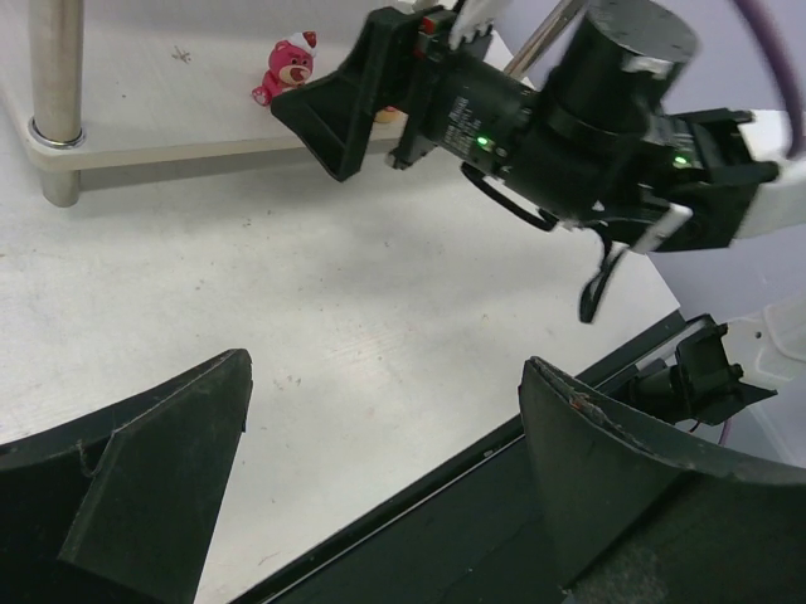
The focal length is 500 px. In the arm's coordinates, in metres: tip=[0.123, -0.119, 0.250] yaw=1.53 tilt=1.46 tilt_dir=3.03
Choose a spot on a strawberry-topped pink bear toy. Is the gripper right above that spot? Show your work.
Strawberry-topped pink bear toy: at (292, 55)
Going straight down, the gripper lands at: (211, 497)
Gap right in the image ≈ -0.028 m, ignoring height (the point only appears right of the landing spot because of the viewpoint)
Gap up in the image ≈ 0.310 m
Image right, in the arm's axes = (cos(yaw), sin(yaw)) = (cos(1.53), sin(1.53)) = (0.041, 0.999)
Image up, in the arm's axes = (-sin(yaw), cos(yaw)) = (-0.999, 0.041)
Move = gap right × image right + gap up × image up = -0.028 × (0.041, 0.999) + 0.310 × (-0.999, 0.041) = (-0.311, -0.015) m
New position = tip + move = (0.123, -0.119) + (-0.311, -0.015) = (-0.188, -0.134) m
Distance to move = √((-0.311)² + (-0.015)²) = 0.311 m
Lined up (within 0.02 m)? 0.311 ≥ 0.02, so no
